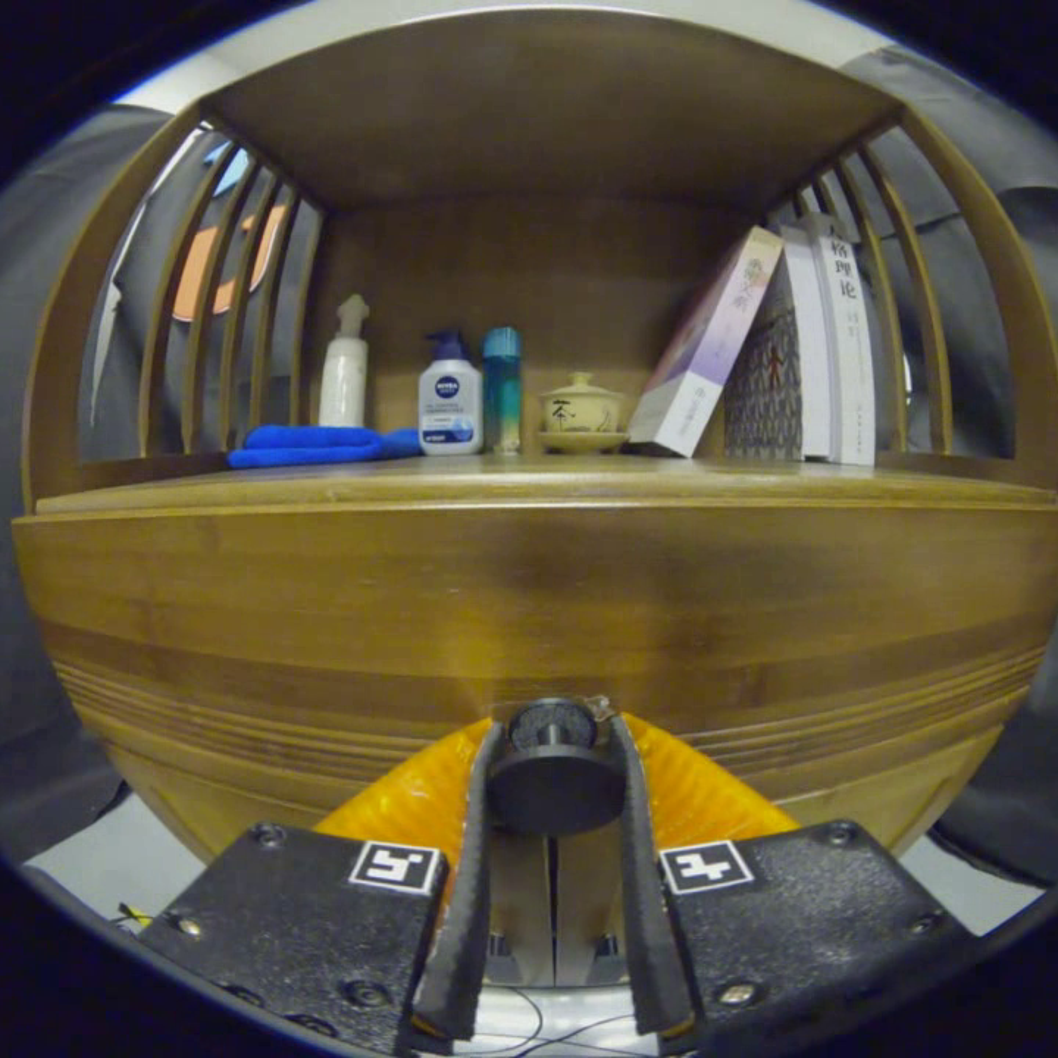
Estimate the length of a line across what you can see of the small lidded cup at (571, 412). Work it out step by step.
Actual size ~ 8.1 cm
Endpoints: (541, 412), (623, 412)
Apparent size = 623 - 541 = 82 px
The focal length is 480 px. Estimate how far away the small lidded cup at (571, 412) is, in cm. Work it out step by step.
Distance from the camera = focal length * actual size / apparent size = 480 * 8.1 / 82 = 47.4 cm
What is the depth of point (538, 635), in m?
0.158
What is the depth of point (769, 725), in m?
0.168
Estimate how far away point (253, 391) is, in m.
0.358
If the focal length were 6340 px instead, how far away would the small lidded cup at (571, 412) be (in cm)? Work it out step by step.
Distance from the camera = focal length * actual size / apparent size = 6340 * 8.1 / 82 = 626.3 cm
